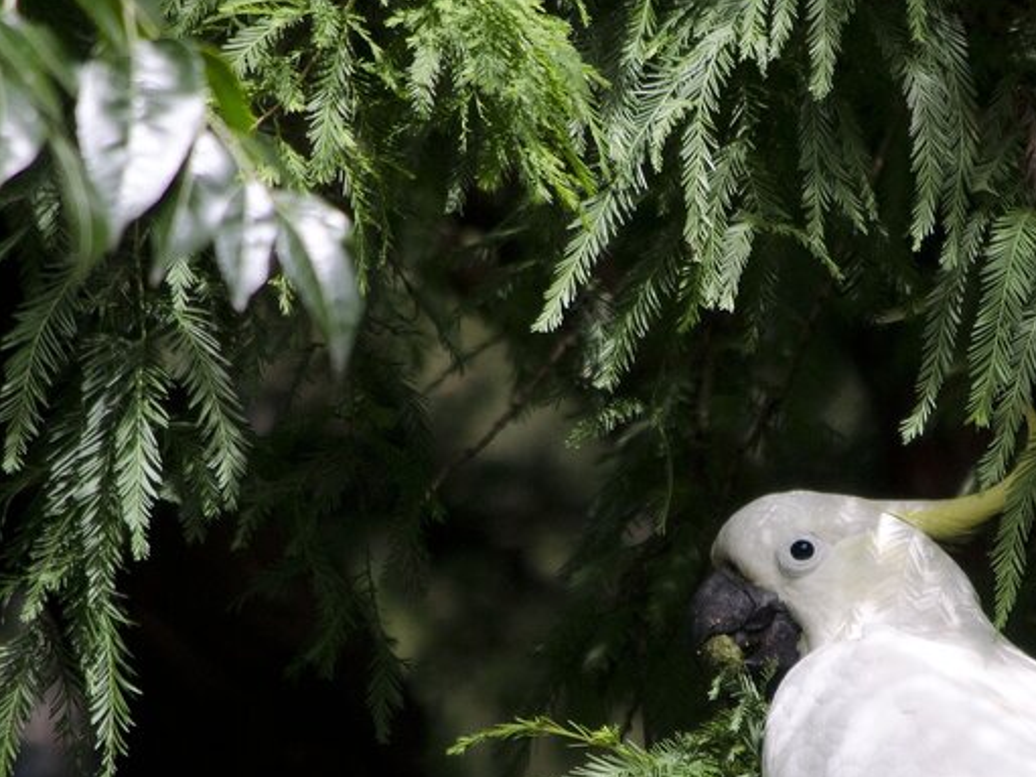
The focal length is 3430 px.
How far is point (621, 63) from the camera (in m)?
1.876
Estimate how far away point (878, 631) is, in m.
1.990
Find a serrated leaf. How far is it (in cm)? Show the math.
Position in the image: (138, 124)
Opposite edges: (114, 228), (163, 43)
Span in the image = √((163 - 114)² + (228 - 43)²) = 191 px
Physical span ≈ 7.3 cm
Depth = focal length · physical span / span in the image = 3430 · 7.3 / 191 = 131.1 cm
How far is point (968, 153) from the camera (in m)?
1.897
